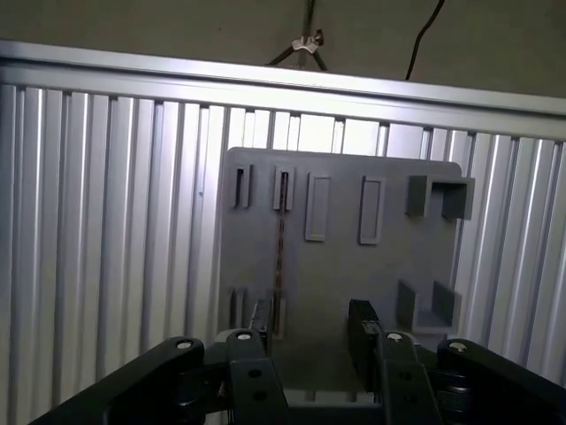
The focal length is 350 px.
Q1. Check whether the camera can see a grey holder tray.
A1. Yes.

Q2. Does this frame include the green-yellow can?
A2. No.

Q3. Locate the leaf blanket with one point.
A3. I don't see the leaf blanket anywhere in the frame.

